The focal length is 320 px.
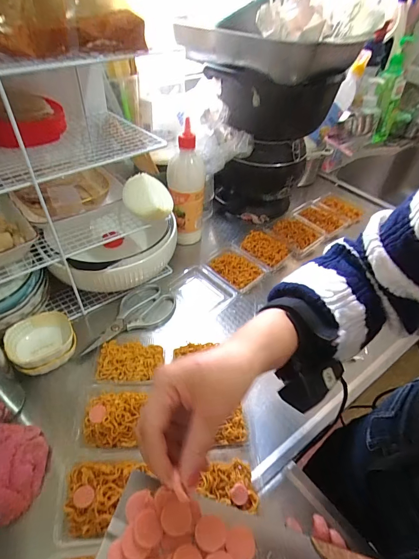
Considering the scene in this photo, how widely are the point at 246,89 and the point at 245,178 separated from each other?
8.45 inches

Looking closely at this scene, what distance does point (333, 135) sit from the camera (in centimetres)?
97.0

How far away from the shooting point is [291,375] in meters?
0.291

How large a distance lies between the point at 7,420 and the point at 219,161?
60.2 cm

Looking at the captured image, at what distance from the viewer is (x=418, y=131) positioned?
119.9cm

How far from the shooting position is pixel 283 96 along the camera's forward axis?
2.000ft

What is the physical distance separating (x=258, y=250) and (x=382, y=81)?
765 mm

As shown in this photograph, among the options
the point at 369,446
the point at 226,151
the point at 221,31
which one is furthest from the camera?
the point at 226,151

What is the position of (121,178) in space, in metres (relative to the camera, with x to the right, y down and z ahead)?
(-0.177, -0.194, 0.658)

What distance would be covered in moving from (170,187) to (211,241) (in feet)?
0.518

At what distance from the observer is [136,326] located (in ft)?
1.751

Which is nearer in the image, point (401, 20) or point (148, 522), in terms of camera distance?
point (148, 522)

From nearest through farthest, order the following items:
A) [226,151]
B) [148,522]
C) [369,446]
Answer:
[148,522] < [369,446] < [226,151]

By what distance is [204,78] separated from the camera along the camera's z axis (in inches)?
24.18

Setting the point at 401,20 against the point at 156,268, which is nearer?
the point at 156,268

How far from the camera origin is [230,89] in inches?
23.75

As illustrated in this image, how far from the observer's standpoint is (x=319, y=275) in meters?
0.328

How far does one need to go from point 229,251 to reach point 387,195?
0.861 m

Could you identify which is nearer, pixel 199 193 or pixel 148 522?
pixel 148 522

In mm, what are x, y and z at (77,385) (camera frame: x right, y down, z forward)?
(-201, 162, 468)

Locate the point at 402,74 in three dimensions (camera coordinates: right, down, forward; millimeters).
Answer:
(572, -602, 1085)

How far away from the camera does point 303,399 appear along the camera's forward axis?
0.923 feet

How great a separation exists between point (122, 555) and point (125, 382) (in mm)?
264
